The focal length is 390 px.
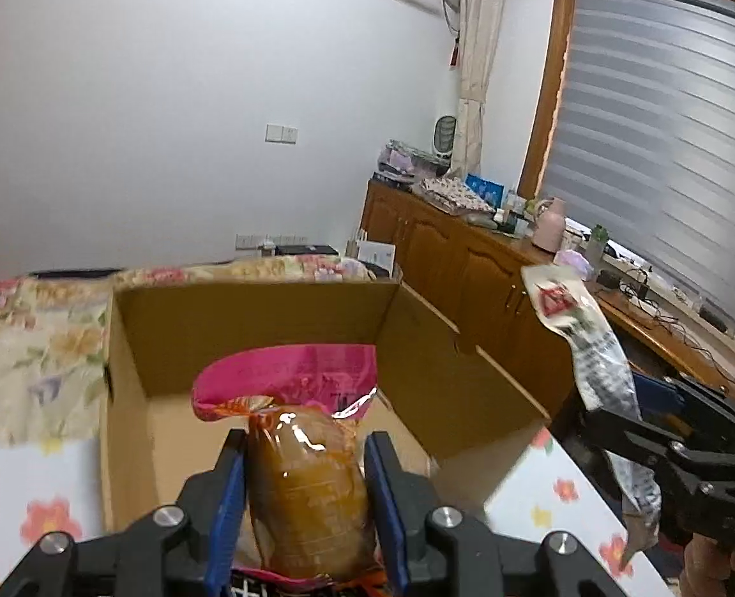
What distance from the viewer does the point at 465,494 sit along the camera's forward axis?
26.3 centimetres

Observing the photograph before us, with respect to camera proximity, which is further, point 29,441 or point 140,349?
point 29,441

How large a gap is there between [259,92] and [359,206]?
0.94 metres

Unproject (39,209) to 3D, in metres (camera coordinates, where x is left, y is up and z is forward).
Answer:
(1.511, 0.484, 1.333)

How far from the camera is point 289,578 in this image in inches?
3.25

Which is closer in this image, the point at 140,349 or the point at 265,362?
the point at 265,362

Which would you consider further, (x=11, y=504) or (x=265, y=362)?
(x=11, y=504)

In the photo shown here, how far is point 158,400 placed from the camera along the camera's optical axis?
344 millimetres

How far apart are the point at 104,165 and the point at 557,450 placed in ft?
6.43

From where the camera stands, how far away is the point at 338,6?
1664mm

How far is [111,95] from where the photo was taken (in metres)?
1.31

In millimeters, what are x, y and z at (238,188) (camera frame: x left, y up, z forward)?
(654, 587, 1909)

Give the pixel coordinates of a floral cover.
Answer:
(9, 506)

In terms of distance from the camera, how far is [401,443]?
0.39 m

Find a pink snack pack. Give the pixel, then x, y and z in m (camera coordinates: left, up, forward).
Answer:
(310, 493), at (0.014, -0.050, 0.092)

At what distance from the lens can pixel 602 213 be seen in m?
1.61

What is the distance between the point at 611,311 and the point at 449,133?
1500 mm

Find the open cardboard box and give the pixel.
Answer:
(252,314)

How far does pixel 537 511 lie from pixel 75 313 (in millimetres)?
1114

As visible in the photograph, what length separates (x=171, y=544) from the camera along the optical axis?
6.0cm
